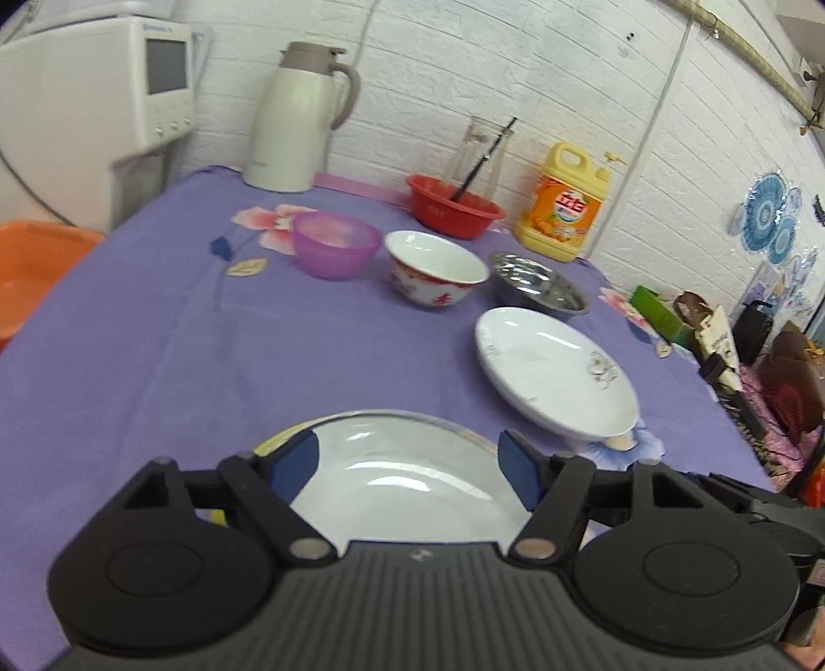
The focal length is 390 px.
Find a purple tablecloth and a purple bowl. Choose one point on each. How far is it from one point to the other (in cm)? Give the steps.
Purple tablecloth: at (207, 351), depth ≈ 24.9 cm
Purple bowl: at (335, 251), depth ≈ 35.6 cm
Offset in the image plane ≈ 12.0 cm
Depth offset = 35.6 − 24.9 = 10.7 cm
Total distance = √(offset in the image plane² + depth offset²) = √(12.0² + 10.7²) = 16.1 cm
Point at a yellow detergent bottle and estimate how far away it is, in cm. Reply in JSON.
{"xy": [567, 207], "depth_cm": 69.7}
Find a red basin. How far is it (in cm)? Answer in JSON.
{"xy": [454, 212], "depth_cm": 59.6}
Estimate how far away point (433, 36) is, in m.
0.554
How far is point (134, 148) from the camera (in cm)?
38.0
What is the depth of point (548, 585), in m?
0.050
